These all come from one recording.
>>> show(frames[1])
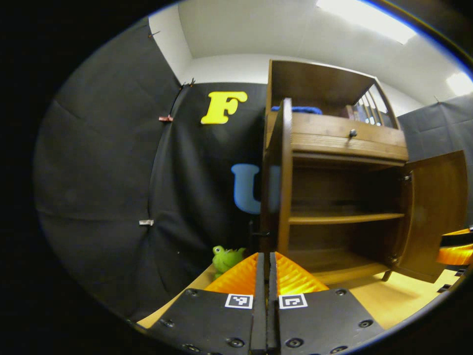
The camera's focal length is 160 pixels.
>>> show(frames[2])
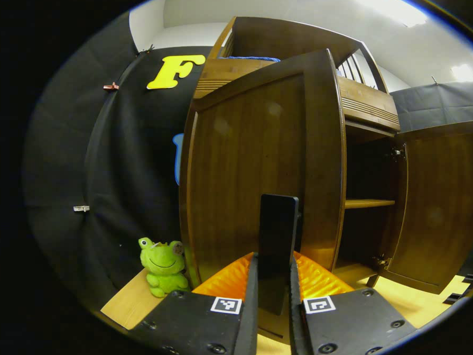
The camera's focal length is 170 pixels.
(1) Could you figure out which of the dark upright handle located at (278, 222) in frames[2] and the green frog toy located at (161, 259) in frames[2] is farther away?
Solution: The green frog toy
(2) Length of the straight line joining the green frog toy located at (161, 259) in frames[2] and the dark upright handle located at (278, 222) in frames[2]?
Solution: Approximately 0.450 m
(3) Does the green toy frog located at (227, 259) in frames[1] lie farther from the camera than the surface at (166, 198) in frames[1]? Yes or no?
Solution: No
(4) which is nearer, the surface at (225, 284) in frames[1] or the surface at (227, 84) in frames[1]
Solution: The surface at (225, 284) in frames[1]
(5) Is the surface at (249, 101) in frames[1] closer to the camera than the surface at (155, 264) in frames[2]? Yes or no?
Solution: No
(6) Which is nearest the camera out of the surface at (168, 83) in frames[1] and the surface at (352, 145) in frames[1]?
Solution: The surface at (352, 145) in frames[1]
